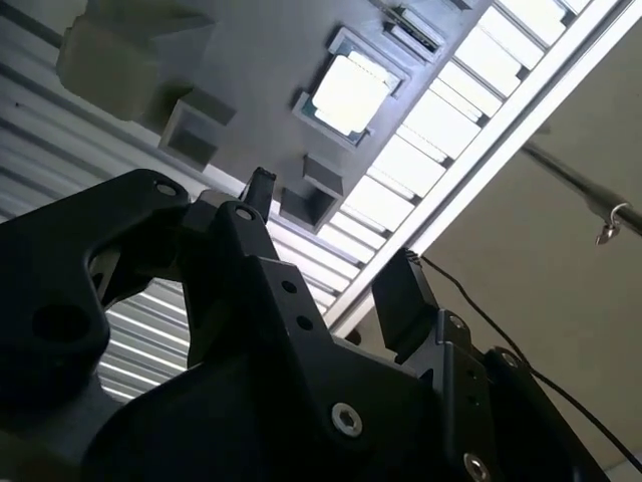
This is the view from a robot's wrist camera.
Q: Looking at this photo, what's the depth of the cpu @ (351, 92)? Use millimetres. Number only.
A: 267
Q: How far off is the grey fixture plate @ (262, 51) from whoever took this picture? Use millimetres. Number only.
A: 266
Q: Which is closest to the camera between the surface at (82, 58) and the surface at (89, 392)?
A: surface at (89, 392)
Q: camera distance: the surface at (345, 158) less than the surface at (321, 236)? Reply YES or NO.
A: YES.
